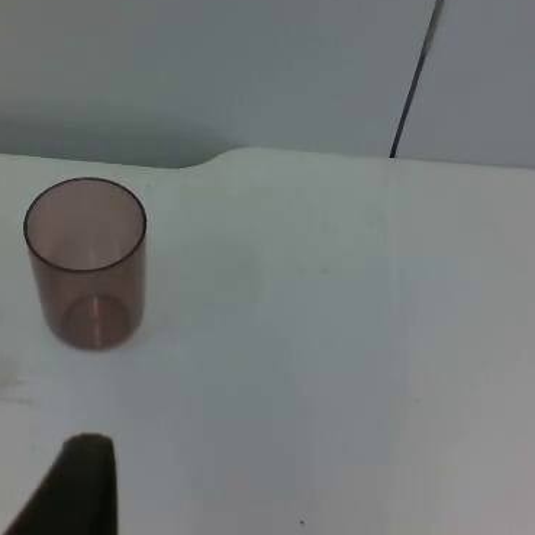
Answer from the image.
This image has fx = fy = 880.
1. Need to know how long the cup located at (87, 222) is before moving on. Answer in meters.
0.106 meters
2. How much distance separates the camera from the cup located at (87, 222) (meters)?
0.538 meters
3. Tell me how wide the cup located at (87, 222) is. Answer in meters.
0.063 meters
